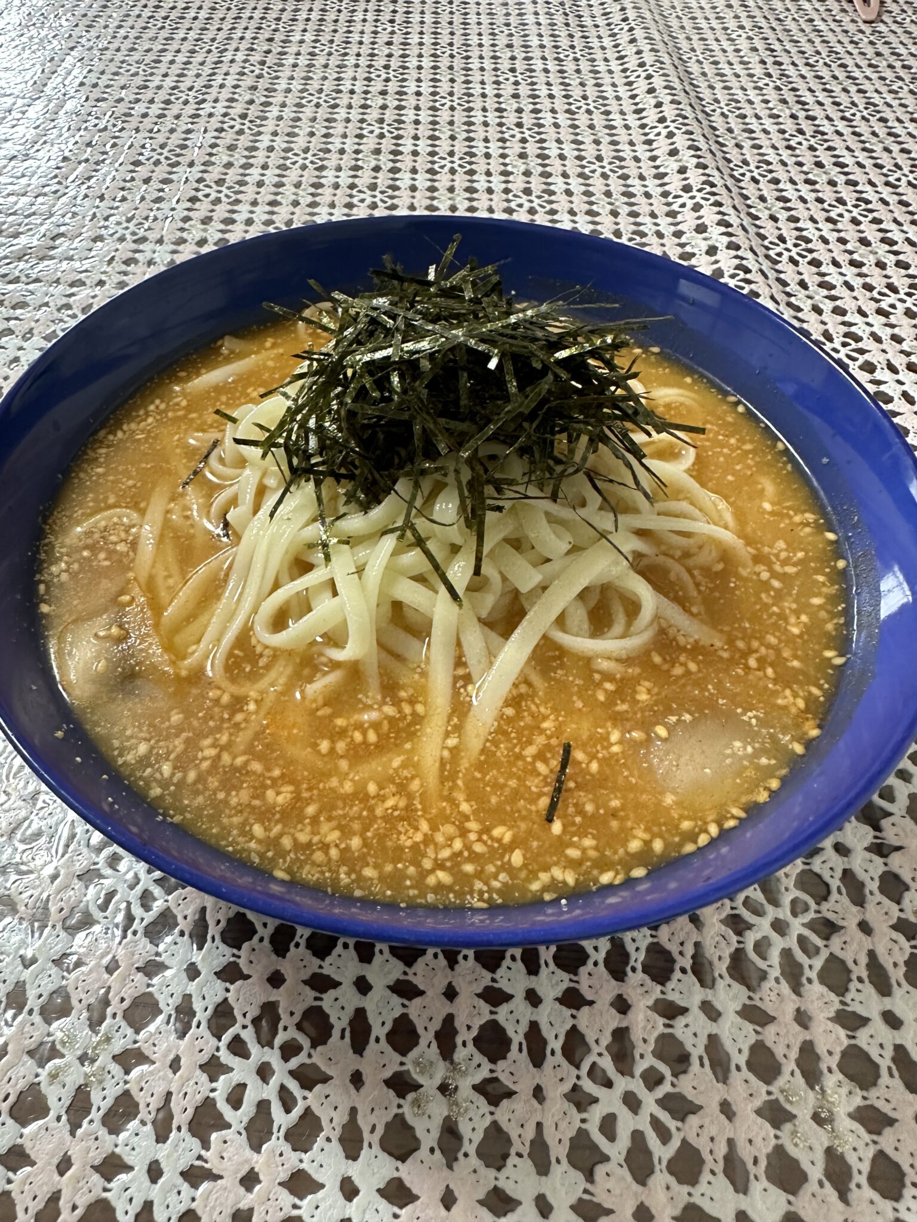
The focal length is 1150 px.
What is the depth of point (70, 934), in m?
0.23
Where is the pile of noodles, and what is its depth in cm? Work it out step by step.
Pixel: (405, 588)
Edge pixels: (141, 583), (742, 564)
Size in pixels = sqrt((742 - 141)^2 + (583 - 564)^2) = 601 px
Actual size ≈ 13.5 cm
Distance = focal length * actual size / size in pixels = 1150 * 13.5 / 601 = 25.8 cm
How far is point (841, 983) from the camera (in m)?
0.22
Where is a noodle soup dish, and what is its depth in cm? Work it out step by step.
Pixel: (446, 594)
Edge pixels: (43, 564), (844, 630)
Size in pixels = sqrt((844 - 43)^2 + (630 - 564)^2) = 804 px
Actual size ≈ 17.7 cm
Distance = focal length * actual size / size in pixels = 1150 * 17.7 / 804 = 25.3 cm
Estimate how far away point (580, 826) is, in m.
0.23
